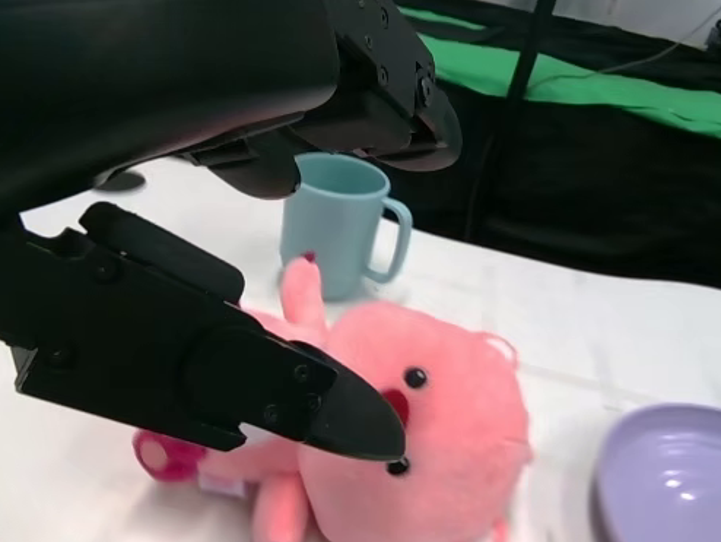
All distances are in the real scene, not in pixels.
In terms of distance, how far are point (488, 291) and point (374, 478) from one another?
0.954ft

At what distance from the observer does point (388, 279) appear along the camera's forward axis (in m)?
0.470

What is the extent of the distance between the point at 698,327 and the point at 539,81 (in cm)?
45.7

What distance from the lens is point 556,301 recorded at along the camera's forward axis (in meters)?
0.523

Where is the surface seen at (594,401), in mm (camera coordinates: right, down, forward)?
(167, 93, 419)

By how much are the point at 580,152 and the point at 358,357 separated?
676 millimetres

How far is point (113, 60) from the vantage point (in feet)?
0.193

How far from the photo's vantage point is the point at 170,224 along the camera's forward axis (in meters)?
0.520

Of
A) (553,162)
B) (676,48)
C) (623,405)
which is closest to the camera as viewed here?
(623,405)

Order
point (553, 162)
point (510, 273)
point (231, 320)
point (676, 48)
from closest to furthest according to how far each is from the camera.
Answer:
point (231, 320) → point (510, 273) → point (553, 162) → point (676, 48)

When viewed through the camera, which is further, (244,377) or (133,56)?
(244,377)

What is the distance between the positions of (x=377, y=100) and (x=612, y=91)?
855 millimetres

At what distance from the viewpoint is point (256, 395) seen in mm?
99

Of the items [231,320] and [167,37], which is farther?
[231,320]

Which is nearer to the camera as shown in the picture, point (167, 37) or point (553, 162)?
point (167, 37)

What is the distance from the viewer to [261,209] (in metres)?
0.570

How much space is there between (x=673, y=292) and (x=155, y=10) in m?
0.613

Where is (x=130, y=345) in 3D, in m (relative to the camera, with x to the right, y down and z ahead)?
(-0.034, 0.011, 0.084)

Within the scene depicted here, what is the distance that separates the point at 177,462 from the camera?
0.872 ft

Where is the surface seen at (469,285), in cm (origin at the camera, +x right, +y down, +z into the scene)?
(9.7, 1.3, 52.1)

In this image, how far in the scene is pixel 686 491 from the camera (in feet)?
1.173

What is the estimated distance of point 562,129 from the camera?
0.827 metres

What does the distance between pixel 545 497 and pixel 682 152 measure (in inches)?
25.52
